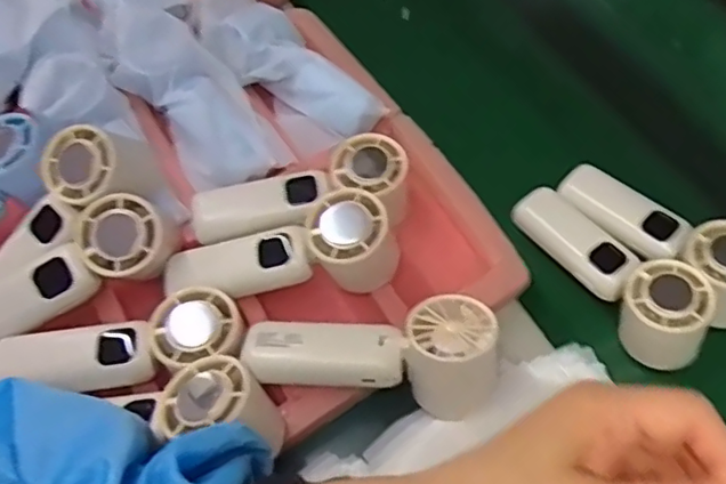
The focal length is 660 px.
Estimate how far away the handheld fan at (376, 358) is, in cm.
41.0
